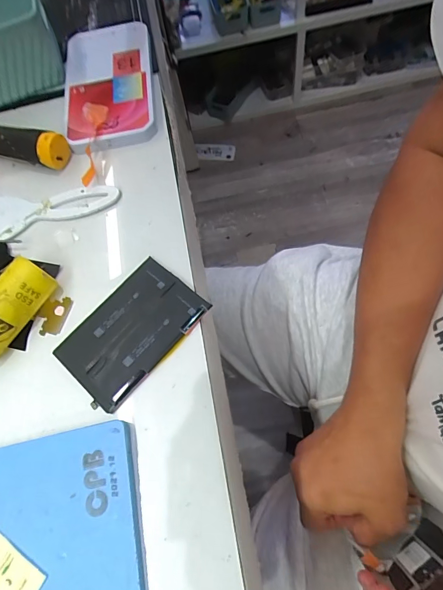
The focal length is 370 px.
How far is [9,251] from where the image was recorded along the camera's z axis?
330 mm

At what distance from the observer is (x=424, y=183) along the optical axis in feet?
0.995

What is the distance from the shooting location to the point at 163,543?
224 millimetres

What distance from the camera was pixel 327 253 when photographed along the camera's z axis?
0.510 meters

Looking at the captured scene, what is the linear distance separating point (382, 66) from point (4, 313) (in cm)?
160.9

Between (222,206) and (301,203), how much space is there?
27.3cm

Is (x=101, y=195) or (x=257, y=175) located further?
(x=257, y=175)

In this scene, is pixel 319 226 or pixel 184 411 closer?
pixel 184 411

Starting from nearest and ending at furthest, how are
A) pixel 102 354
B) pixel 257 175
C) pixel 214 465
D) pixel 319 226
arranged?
pixel 214 465
pixel 102 354
pixel 319 226
pixel 257 175

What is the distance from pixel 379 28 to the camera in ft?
4.732

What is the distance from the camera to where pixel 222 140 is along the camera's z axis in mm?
1501

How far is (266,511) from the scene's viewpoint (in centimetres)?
43.0

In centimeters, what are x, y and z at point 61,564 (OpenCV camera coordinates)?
(-9.4, 15.8, 21.8)

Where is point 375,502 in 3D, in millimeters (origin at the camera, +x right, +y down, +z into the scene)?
(118, 160, 287)

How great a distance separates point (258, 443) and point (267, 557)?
594 mm

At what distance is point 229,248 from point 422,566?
103.2 cm

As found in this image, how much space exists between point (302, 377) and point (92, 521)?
28.7 centimetres

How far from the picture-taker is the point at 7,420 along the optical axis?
26.8 cm

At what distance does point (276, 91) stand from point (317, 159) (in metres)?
0.344

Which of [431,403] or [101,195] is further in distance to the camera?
[101,195]

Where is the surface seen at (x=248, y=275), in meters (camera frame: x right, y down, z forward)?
(0.036, -0.027, 0.503)

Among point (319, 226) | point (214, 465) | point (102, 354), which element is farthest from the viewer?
point (319, 226)

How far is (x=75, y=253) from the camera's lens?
1.062ft
